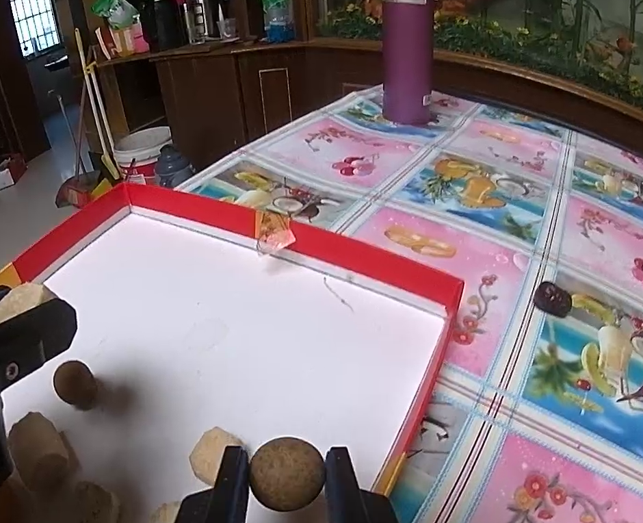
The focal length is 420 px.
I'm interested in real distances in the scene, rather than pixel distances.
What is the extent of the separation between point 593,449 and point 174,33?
1804mm

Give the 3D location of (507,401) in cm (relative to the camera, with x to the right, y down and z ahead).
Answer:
(9.6, 6.6, 19.0)

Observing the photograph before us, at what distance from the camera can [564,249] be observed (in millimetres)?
297

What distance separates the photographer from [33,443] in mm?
132

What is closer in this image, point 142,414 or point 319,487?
point 319,487

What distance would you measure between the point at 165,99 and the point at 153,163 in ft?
0.94

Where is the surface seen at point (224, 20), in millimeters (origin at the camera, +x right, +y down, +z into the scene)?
(-356, -1001, 1482)

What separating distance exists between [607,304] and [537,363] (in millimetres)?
93

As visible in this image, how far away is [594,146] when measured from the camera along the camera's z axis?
1.569ft

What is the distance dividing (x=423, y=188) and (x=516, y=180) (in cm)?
11.2

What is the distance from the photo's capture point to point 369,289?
0.818 ft

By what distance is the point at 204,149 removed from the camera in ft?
5.41

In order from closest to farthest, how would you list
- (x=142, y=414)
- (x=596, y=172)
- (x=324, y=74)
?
(x=142, y=414) → (x=596, y=172) → (x=324, y=74)

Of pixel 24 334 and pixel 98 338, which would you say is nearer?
pixel 24 334

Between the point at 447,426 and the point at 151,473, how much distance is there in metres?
0.14

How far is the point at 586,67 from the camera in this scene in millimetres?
1002

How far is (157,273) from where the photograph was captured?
0.844ft

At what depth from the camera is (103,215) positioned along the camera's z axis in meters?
0.29

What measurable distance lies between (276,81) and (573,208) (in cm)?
127.3

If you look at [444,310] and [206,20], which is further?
[206,20]

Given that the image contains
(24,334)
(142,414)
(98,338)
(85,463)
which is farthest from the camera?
(98,338)

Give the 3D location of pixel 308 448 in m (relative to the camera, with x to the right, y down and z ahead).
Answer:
(-0.003, 0.051, 0.108)

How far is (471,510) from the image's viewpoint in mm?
146
